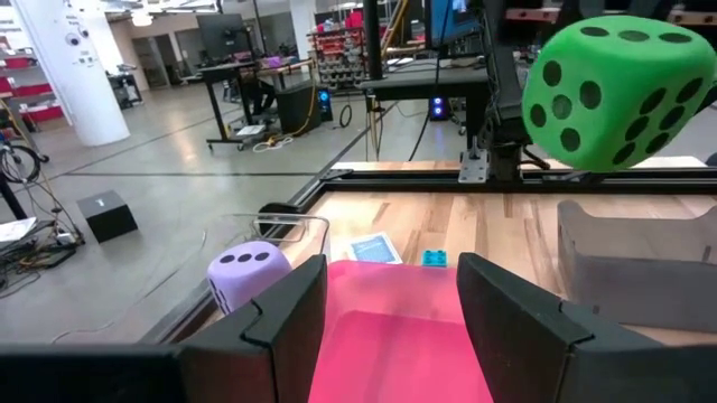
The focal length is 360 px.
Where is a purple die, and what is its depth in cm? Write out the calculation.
Pixel: (252, 264)
Opposite edges: (213, 292), (277, 248)
Size in the image = √((277 − 213)² + (292 − 248)²) = 78 px
Physical size ≈ 8.5 cm
Depth = focal length × physical size ÷ size in the image = 360 × 8.5 ÷ 78 = 39.2 cm
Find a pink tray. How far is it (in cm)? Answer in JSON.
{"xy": [397, 356], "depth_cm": 37.0}
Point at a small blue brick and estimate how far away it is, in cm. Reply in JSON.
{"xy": [434, 256], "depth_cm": 48.4}
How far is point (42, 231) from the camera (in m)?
2.814
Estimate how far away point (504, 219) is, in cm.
58.5
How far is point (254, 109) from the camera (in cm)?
504.5
